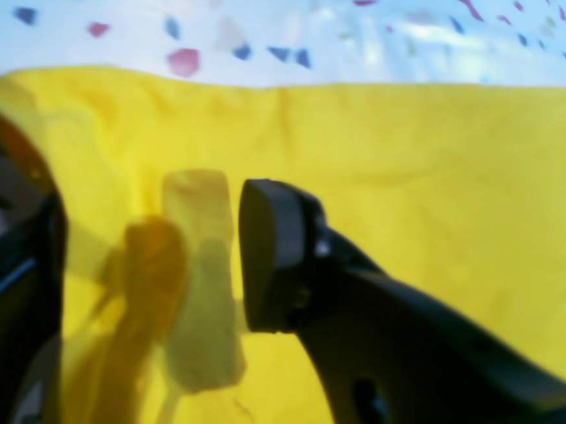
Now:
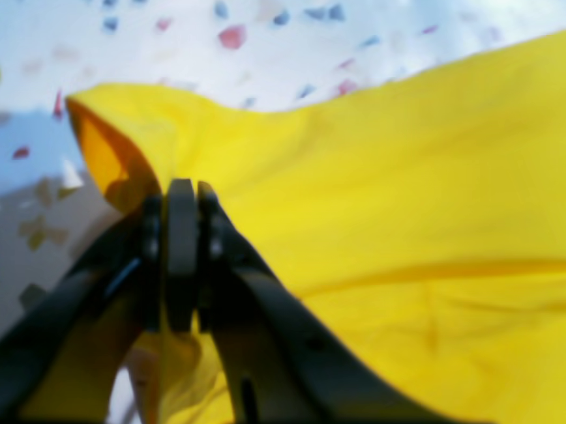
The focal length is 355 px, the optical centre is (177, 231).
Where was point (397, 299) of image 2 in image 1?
hidden
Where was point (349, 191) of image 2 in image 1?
hidden
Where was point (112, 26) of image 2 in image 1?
[29, 20]
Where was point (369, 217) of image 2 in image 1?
hidden
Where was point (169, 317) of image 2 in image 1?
on the gripper
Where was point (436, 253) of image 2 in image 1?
hidden
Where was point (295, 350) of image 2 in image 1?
on the gripper
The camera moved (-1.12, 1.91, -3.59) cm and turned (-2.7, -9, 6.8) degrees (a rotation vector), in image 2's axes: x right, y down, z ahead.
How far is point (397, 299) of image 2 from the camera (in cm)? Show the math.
In image 1: hidden, so can't triangulate
Estimated depth ≈ 16.3 cm
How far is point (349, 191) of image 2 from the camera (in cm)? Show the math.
In image 1: hidden, so can't triangulate
Estimated depth ≈ 16.1 cm
